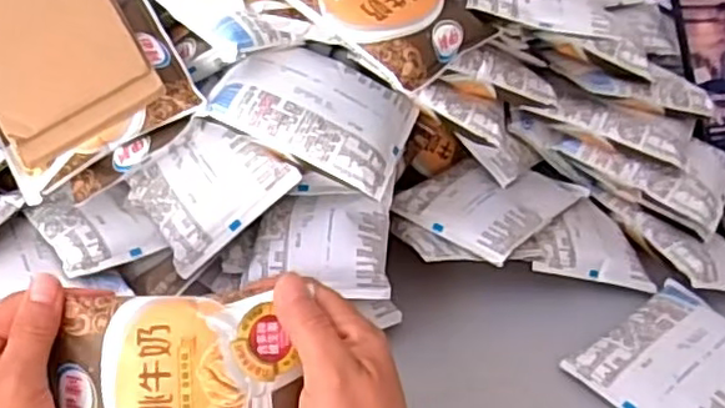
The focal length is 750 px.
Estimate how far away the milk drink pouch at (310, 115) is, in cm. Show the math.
Edge pixels: (226, 71), (401, 156)
Physical size ≈ 12.8 cm
Apparent size = √((401 − 226)² + (156 − 71)²) = 195 px
Depth = focal length × physical size / apparent size = 750 × 12.8 / 195 = 49.2 cm
